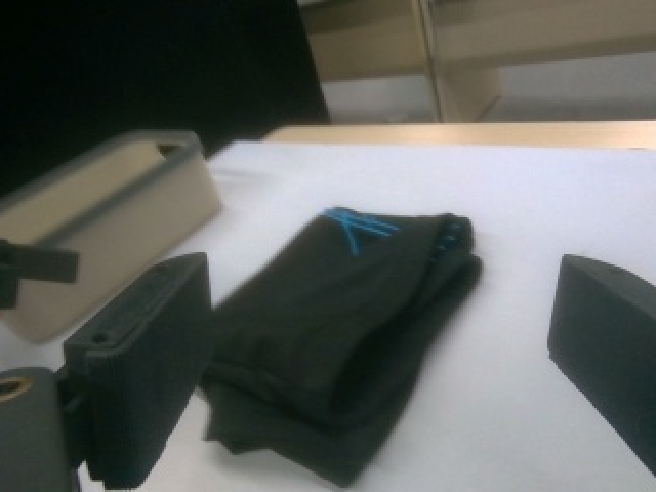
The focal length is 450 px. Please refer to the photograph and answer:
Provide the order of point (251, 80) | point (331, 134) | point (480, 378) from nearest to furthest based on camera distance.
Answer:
1. point (480, 378)
2. point (331, 134)
3. point (251, 80)

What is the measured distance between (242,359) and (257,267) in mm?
147

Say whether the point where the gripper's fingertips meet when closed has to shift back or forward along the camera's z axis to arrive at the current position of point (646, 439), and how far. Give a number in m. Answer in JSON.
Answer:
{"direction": "back", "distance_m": 0.041}

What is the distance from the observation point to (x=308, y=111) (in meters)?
1.358

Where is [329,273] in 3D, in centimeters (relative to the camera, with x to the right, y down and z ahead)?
(0.1, 2.1, 34.1)

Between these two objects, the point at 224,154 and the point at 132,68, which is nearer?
the point at 224,154

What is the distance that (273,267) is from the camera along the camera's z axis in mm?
373

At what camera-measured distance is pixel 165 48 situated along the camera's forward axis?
998mm

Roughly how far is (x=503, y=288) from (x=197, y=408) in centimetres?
21.9

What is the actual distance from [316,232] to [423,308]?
0.140m

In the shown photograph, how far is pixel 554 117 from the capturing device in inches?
76.24

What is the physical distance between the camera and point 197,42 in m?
1.050

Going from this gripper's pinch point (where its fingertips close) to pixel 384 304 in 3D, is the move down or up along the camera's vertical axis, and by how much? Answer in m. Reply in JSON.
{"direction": "down", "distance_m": 0.026}

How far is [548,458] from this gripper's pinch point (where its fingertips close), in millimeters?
158

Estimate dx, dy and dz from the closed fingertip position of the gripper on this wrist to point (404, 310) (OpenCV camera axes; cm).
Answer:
(3.4, 3.0, 15.4)

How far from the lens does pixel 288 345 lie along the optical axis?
0.249 m

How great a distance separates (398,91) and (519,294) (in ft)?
7.248

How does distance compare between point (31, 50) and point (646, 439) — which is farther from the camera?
point (31, 50)

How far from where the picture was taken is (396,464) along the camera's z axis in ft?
0.735

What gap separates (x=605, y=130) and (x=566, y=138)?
0.037m

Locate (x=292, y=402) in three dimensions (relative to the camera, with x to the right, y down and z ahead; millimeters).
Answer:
(-19, 82, 233)

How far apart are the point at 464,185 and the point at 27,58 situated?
83.9cm

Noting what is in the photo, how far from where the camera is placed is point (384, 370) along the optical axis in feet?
0.815

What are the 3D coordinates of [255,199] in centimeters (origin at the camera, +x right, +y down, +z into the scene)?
(-8.5, -5.4, 52.8)

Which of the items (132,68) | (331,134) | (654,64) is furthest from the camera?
(654,64)

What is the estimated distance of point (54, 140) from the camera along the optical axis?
2.888 ft

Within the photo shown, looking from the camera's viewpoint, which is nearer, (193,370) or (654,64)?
(193,370)
